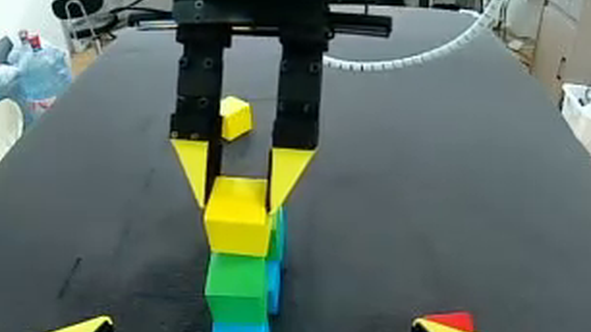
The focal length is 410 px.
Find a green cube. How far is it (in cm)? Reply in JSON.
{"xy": [234, 275], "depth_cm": 21.5}
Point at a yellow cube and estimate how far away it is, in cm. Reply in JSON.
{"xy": [234, 217], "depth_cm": 20.2}
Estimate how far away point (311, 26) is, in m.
0.184
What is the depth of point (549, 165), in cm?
34.2
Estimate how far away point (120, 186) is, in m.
0.372
